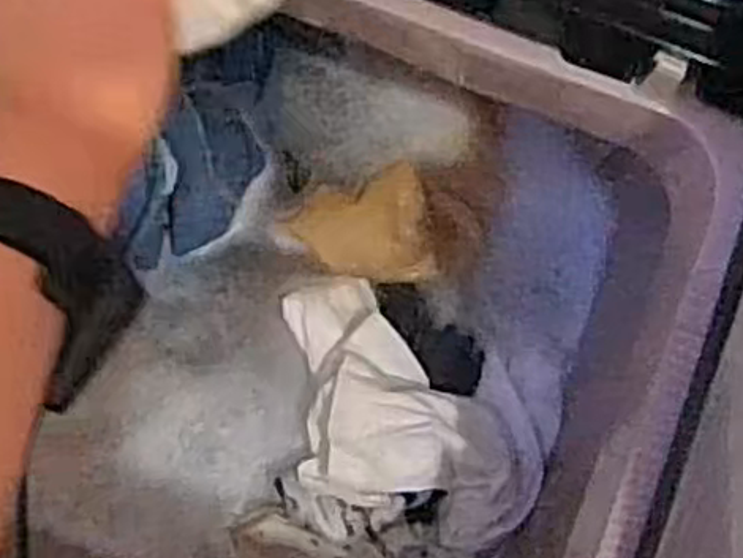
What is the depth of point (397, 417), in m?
0.725
